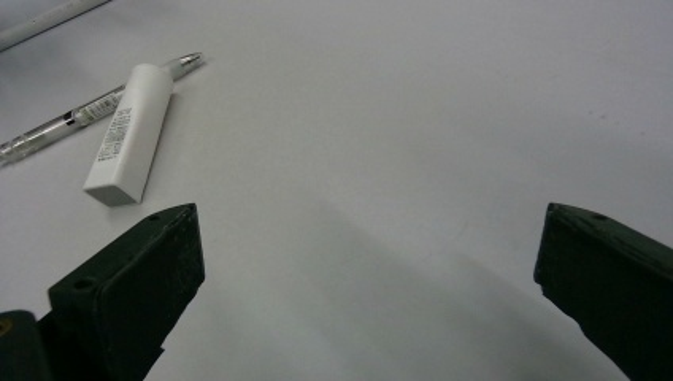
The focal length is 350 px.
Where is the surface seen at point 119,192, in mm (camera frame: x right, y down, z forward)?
(-106, 1, 169)

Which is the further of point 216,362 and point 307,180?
point 307,180

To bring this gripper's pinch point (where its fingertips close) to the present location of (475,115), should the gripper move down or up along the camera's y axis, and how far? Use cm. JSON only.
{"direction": "up", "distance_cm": 4.2}

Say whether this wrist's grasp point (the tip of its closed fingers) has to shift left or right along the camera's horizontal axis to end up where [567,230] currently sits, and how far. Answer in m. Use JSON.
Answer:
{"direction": "right", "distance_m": 0.041}

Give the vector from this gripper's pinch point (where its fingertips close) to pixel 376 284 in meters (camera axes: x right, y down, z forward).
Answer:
(0.007, 0.029, 0.017)

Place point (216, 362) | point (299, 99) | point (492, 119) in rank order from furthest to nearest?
point (299, 99)
point (492, 119)
point (216, 362)

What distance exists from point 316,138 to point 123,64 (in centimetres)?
19.2

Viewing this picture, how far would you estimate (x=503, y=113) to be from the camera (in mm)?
161

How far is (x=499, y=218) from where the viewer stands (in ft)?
0.44

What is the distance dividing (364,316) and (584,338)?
0.228 feet

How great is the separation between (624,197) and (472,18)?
0.13 meters

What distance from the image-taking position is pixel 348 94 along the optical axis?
191 millimetres

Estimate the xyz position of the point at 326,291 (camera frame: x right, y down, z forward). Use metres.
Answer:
(-0.004, 0.039, 0.132)

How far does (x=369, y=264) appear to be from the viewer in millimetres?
135

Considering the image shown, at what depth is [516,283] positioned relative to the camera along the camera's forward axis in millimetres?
120

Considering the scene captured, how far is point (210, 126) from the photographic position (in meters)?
0.20

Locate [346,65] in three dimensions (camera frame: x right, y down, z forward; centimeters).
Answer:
(0.7, -7.4, 20.5)

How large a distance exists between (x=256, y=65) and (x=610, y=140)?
195mm

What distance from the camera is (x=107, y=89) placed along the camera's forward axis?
249mm

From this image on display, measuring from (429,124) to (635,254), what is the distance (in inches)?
4.52

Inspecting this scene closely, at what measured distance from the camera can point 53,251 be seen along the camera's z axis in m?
0.17

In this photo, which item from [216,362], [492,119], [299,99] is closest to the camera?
[216,362]

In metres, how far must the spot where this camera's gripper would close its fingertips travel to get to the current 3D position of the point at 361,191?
0.04

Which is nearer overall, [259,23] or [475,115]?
[475,115]

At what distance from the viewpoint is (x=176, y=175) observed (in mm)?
184

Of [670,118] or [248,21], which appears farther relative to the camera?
[248,21]
